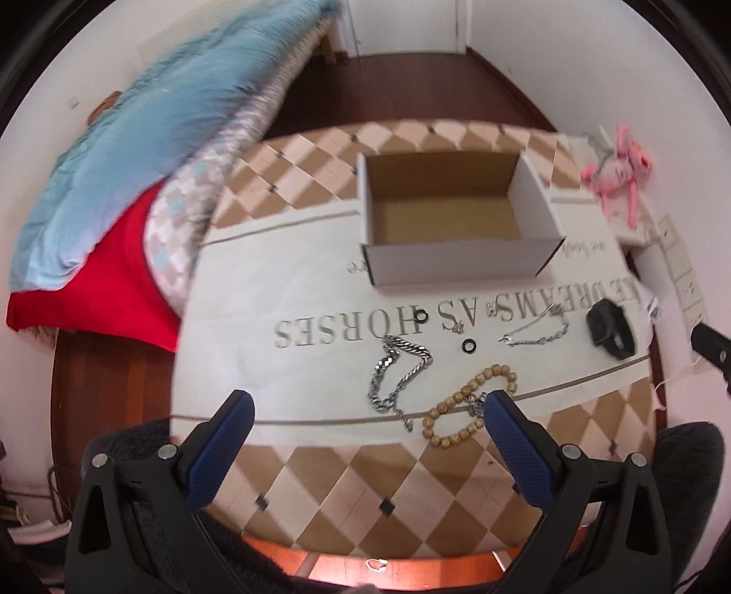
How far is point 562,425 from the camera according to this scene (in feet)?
0.669

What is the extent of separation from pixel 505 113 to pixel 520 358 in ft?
4.749

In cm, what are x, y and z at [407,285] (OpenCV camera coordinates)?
(4.0, -2.5, 27.6)

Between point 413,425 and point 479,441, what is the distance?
0.063m

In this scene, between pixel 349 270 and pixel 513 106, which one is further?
pixel 513 106

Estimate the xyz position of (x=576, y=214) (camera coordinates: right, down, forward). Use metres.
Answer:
(0.280, -0.128, 0.283)

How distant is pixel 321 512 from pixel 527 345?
250 mm

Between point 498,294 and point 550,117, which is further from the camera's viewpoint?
point 550,117

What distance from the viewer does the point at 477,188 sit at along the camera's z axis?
0.966ft

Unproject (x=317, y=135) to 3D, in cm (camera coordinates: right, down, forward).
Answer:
(-8.2, -28.7, 39.1)

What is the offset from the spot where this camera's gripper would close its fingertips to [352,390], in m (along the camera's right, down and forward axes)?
(-0.013, 0.037, 0.115)

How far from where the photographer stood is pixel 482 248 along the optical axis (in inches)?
8.42

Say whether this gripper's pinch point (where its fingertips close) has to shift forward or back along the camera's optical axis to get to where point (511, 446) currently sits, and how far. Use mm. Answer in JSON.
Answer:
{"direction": "back", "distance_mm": 48}

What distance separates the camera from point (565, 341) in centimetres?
23.2

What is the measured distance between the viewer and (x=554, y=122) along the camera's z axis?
33.36 inches

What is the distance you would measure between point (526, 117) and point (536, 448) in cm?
162.6

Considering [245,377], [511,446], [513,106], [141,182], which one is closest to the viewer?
[511,446]

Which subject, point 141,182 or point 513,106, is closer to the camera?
point 141,182

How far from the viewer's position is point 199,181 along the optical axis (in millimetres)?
380

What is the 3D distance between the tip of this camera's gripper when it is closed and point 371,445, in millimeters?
126

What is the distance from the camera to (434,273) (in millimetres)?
258

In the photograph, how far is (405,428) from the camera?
228 millimetres

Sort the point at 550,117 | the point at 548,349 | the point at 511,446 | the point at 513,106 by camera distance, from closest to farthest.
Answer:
the point at 511,446, the point at 548,349, the point at 550,117, the point at 513,106

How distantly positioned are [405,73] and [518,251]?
5.897 ft

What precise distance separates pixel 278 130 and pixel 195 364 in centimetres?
133.5

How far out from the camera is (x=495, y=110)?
106.3 centimetres

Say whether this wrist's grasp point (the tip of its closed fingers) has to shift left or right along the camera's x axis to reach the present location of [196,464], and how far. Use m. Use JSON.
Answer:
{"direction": "left", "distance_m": 0.050}
